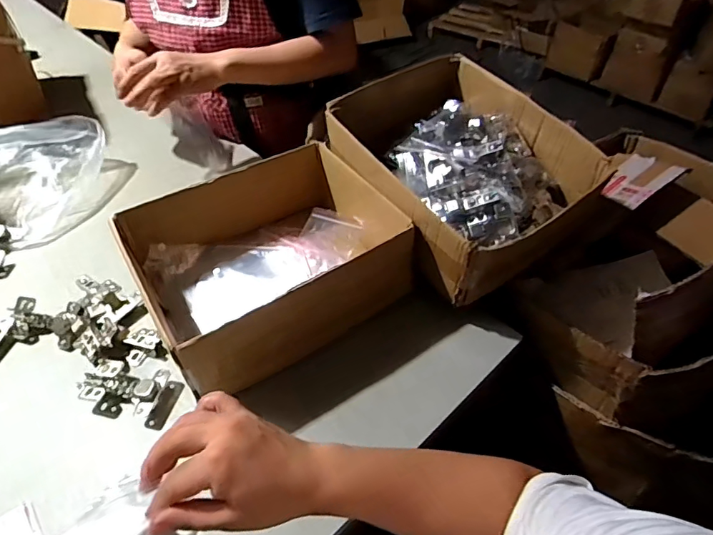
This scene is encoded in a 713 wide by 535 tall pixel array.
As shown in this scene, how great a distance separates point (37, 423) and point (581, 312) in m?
0.71

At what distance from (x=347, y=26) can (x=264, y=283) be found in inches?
19.18

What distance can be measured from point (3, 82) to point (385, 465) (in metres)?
1.04

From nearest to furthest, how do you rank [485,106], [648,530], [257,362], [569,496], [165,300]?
[648,530], [569,496], [257,362], [165,300], [485,106]

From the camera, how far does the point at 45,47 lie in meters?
1.29

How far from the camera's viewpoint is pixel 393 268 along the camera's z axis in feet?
2.03

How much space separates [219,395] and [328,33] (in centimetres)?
67.4

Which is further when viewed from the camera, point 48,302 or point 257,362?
point 48,302

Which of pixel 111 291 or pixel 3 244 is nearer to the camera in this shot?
pixel 111 291

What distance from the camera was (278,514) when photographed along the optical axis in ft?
1.14

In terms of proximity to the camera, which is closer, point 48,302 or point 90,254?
point 48,302

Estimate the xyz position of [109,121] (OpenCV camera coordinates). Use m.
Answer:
(-0.522, -0.309, 1.031)

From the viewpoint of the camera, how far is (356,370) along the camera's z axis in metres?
0.67

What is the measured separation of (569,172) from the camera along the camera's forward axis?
0.68 meters

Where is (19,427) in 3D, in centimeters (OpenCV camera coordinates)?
(-38.5, 18.3, 56.1)

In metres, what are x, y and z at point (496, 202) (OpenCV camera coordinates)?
(0.183, -0.084, 0.617)

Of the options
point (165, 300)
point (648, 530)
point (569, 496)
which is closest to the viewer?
point (648, 530)

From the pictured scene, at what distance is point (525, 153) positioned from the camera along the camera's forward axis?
70.2 centimetres

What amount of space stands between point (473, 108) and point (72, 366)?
27.04 inches

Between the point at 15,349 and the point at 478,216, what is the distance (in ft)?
2.07

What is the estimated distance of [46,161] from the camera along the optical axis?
88.9 cm

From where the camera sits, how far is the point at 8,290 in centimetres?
71.1

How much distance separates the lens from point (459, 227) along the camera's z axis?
63.6 cm
